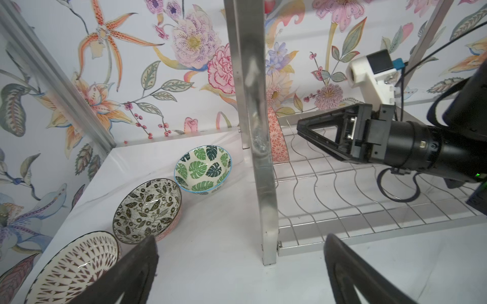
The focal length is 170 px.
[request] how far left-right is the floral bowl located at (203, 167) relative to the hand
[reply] 9.0 cm to the left
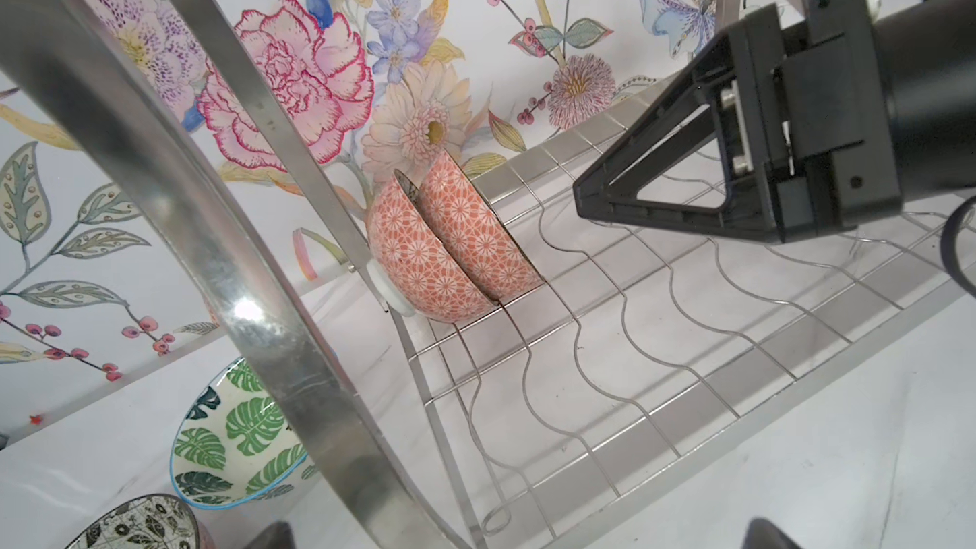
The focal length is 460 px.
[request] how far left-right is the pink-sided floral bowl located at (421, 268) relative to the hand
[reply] 6.2 cm to the left
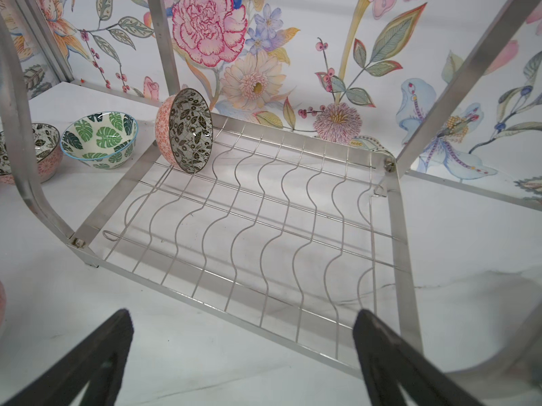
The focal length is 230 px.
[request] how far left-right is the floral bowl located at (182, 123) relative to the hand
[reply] 10.2 cm to the left
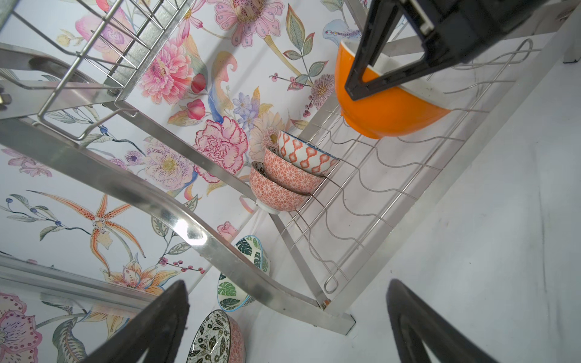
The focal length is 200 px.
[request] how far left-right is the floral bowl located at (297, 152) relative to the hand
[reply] 1.5 cm to the right
